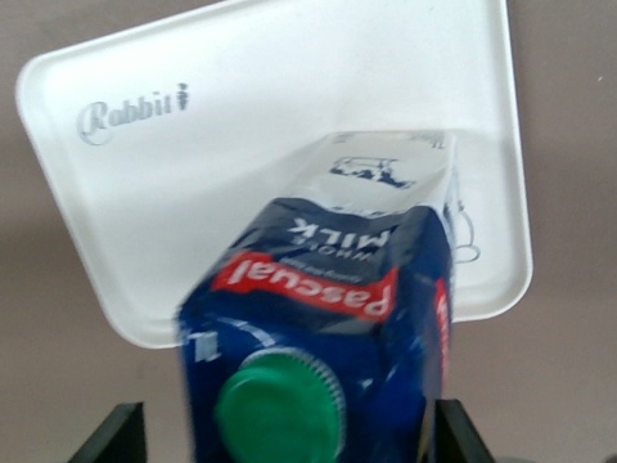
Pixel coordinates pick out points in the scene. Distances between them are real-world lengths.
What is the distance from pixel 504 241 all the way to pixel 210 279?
0.664ft

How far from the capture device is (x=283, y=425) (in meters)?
0.134

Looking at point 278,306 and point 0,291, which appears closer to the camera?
point 278,306

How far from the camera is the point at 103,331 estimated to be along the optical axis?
1.283 ft

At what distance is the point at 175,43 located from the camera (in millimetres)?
291

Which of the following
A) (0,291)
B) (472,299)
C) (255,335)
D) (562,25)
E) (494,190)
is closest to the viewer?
(255,335)

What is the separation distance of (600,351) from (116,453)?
30.4 cm

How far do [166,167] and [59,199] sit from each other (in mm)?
83

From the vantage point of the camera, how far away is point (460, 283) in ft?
1.021

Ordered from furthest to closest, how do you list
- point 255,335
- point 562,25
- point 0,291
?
point 0,291
point 562,25
point 255,335

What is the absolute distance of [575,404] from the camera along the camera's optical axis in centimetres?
33.5

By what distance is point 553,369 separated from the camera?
0.328m

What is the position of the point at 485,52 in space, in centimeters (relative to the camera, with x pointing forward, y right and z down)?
(25.8, 9.3, -9.5)

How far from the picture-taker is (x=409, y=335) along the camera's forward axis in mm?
135

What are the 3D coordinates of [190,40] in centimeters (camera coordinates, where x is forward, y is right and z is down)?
(28.9, -6.8, -11.1)

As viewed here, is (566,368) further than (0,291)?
No

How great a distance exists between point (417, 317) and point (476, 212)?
6.66 inches

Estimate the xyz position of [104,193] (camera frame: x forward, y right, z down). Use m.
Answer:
(0.338, -0.137, -0.026)

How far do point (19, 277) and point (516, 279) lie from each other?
14.25 inches

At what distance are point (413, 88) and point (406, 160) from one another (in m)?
0.057

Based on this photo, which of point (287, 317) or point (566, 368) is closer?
point (287, 317)

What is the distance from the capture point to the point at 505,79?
261 millimetres

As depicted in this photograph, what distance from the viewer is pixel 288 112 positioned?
29.2cm
